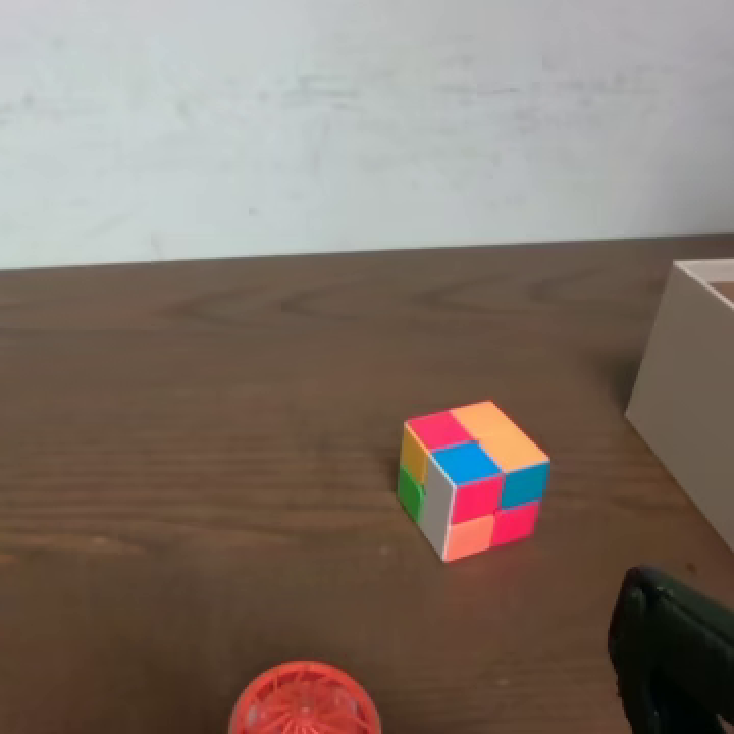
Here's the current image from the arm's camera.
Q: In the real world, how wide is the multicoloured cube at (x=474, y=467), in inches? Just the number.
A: 2.9
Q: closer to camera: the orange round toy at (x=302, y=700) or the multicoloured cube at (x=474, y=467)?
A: orange round toy
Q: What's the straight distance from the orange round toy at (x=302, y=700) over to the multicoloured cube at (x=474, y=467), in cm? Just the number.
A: 12.2
